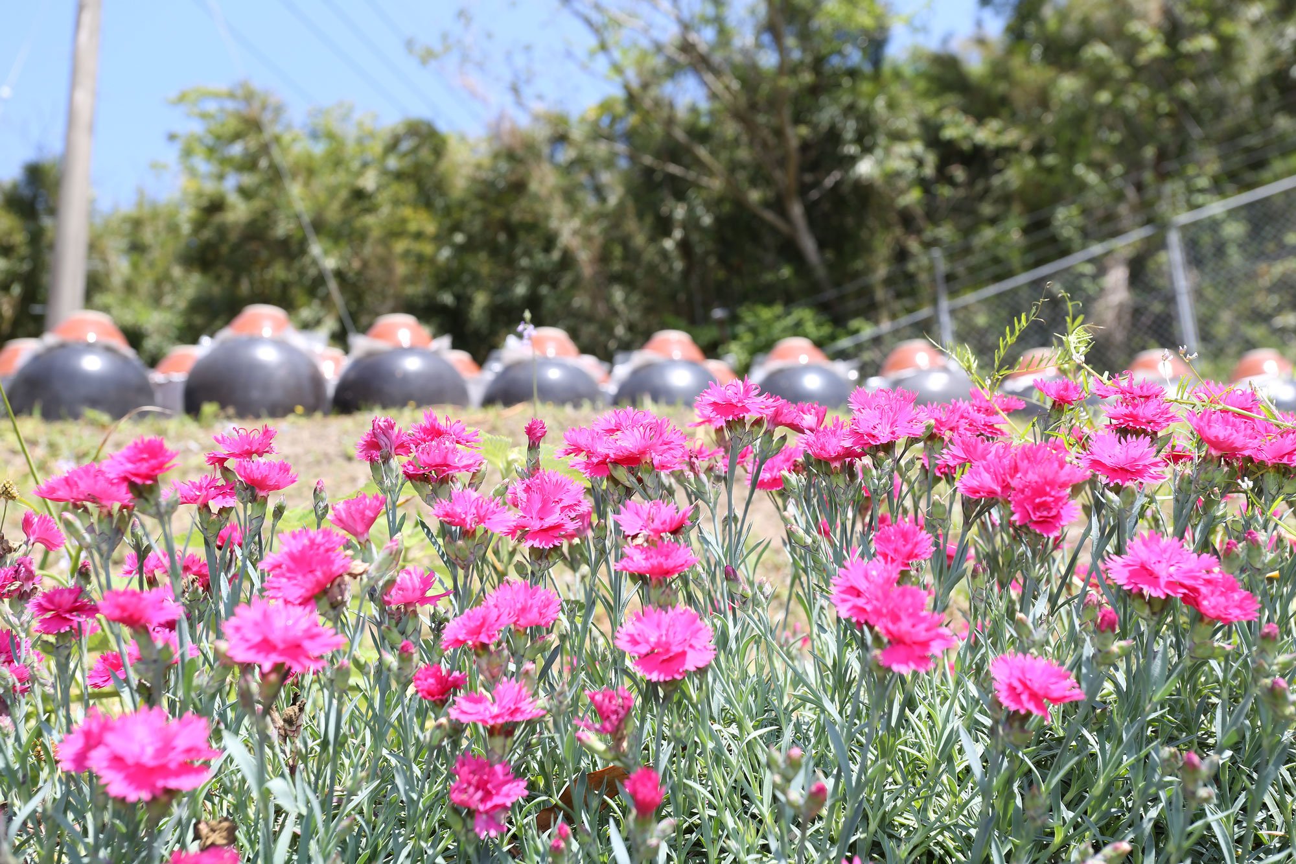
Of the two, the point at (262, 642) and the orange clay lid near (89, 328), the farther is the orange clay lid near (89, 328).
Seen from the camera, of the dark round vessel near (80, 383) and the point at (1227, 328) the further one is the point at (1227, 328).
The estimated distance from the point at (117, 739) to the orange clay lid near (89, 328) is 11 feet.
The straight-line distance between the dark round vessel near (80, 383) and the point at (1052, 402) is 12 feet.
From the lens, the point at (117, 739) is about 4 feet away.
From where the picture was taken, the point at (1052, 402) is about 5 feet away.
